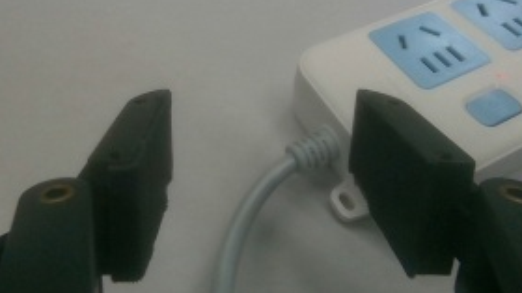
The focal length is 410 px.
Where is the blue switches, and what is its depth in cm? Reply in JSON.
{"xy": [493, 105], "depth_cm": 13.8}
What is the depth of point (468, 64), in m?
0.151
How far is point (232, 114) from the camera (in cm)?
17.8
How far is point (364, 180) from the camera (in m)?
0.093
